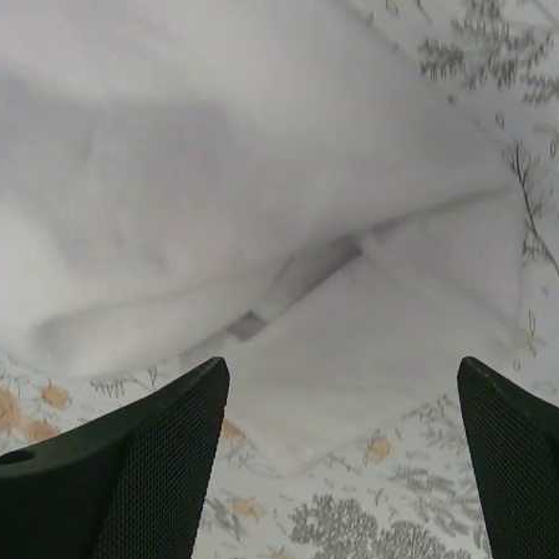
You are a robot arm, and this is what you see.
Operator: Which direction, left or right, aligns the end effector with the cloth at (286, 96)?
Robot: Left
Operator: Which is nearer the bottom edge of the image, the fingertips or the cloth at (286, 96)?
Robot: The fingertips
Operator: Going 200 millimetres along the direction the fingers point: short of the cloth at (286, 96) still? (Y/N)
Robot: N
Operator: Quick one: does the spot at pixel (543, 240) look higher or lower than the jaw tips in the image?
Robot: Higher
